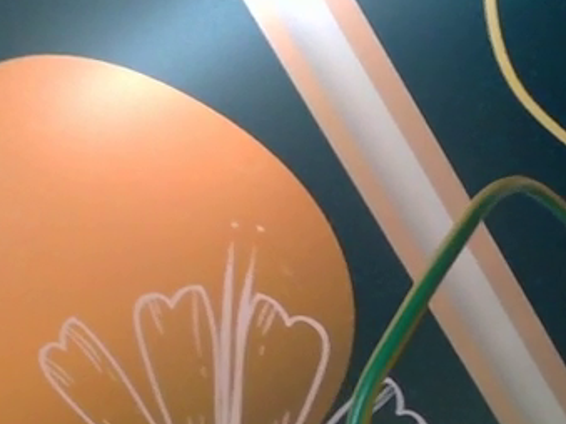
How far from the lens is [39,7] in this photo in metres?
0.329

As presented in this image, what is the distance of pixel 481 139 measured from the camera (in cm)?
28.0

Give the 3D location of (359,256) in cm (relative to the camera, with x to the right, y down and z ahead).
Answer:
(3.7, 2.1, 31.3)

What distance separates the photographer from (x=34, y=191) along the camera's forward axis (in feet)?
1.180

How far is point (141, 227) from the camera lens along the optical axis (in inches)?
13.60

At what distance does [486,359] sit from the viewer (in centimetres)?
30.6

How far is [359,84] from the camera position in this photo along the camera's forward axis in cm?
29.0

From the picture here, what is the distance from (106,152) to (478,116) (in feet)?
0.595

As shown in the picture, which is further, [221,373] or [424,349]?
[221,373]

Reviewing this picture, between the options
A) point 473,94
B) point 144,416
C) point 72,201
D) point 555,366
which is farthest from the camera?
point 144,416

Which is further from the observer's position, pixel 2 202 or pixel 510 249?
pixel 2 202

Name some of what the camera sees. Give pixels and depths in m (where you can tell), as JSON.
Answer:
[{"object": "thin green wire", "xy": [416, 302]}, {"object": "painted wall panel", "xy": [90, 251], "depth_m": 0.359}]

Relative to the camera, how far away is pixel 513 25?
0.864 ft

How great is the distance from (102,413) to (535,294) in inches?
9.91

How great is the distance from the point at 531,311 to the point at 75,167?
0.235m

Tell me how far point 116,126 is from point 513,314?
0.211 meters

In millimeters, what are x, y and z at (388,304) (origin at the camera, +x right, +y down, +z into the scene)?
(51, 45, 315)

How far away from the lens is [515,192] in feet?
0.921
